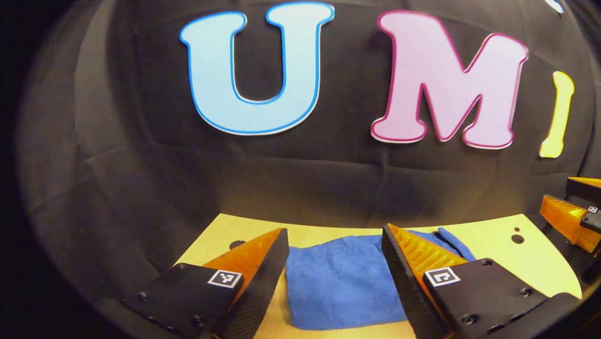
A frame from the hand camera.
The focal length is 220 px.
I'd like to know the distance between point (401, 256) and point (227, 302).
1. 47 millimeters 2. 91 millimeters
2
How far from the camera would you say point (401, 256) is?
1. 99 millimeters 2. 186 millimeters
1
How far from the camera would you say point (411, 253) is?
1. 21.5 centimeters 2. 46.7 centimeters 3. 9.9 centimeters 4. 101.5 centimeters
3
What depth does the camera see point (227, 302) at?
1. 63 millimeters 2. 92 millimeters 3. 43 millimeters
1
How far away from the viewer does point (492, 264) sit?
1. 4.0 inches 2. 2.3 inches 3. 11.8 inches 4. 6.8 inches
2
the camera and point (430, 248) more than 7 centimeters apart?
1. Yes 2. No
1
